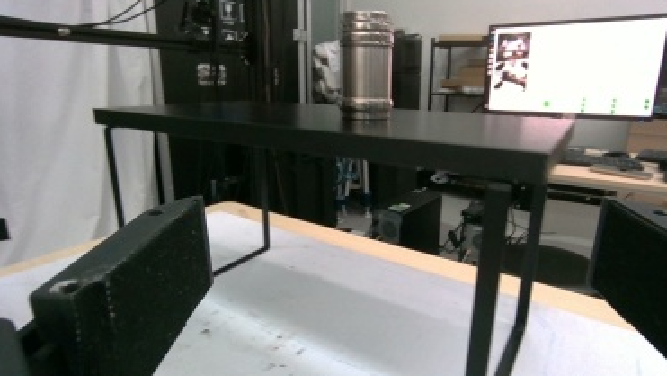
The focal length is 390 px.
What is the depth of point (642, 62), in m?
1.356
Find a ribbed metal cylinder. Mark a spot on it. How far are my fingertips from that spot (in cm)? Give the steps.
Where the fingertips would meet: at (393, 208), depth ≈ 11.2 cm
Ribbed metal cylinder: at (367, 40), depth ≈ 28.6 cm
Forward = object depth − fingertip depth = 28.6 − 11.2 = 17.4 cm
Right of the fingertips ≈ -0.5 cm
Down from the fingertips ≈ -11.3 cm
Total distance = √(forward² + right² + down²) = √(17.4² + (-0.5)² + (-11.3)²) = 20.8 cm
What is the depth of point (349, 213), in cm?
281.3
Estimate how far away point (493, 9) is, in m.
2.949
